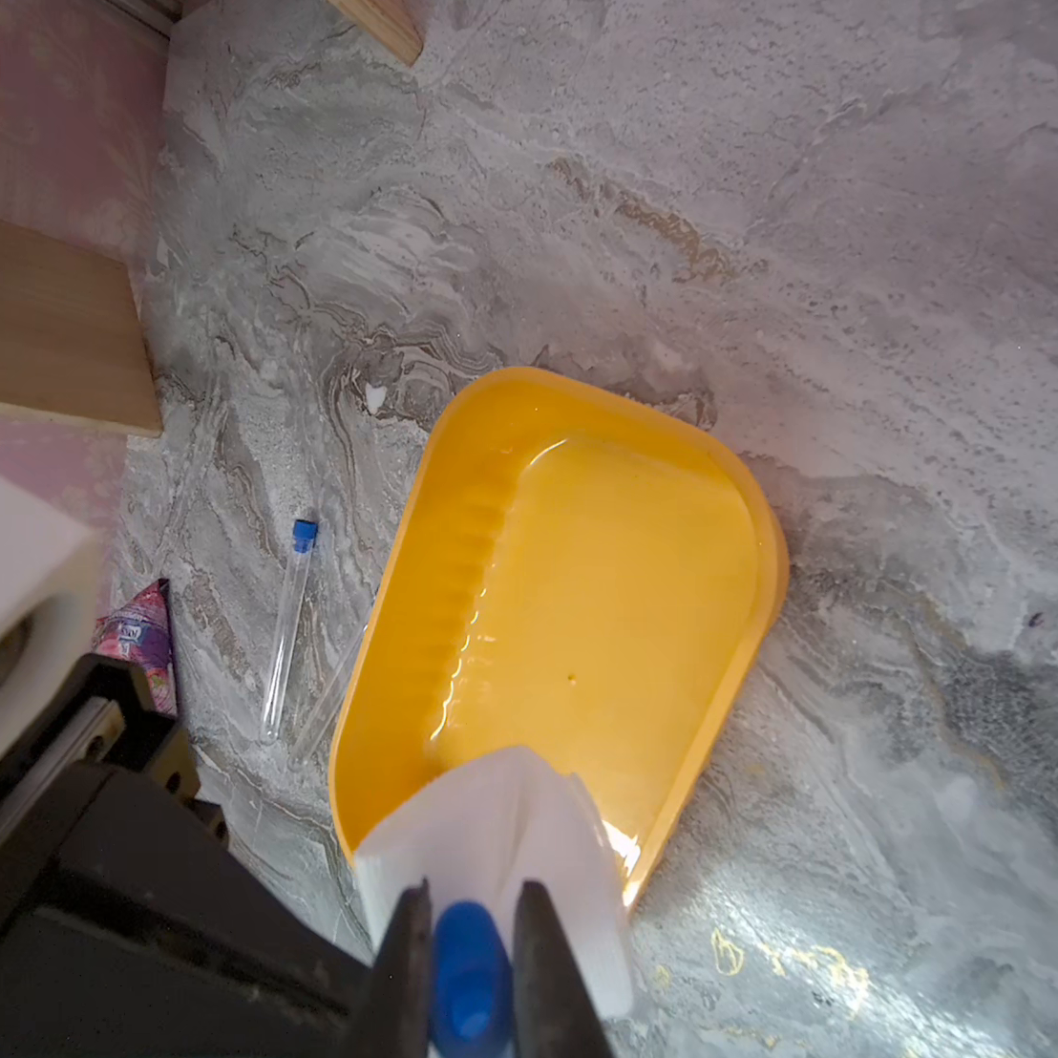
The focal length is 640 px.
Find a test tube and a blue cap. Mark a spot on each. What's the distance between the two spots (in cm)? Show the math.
Test tube: pixel (301, 526), depth: about 44.8 cm
Blue cap: pixel (473, 976), depth: about 8.5 cm
Difference across the image: about 13.5 cm
Depth difference = 44.8 - 8.5 = 36.3 cm
Total distance = sqrt(difference across the image^2 + depth difference^2) = sqrt(13.5^2 + 36.3^2) = 38.7 cm
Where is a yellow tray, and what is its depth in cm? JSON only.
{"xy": [587, 570], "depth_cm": 31.1}
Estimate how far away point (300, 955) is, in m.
0.119
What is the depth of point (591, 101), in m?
0.322
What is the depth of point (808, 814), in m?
0.252
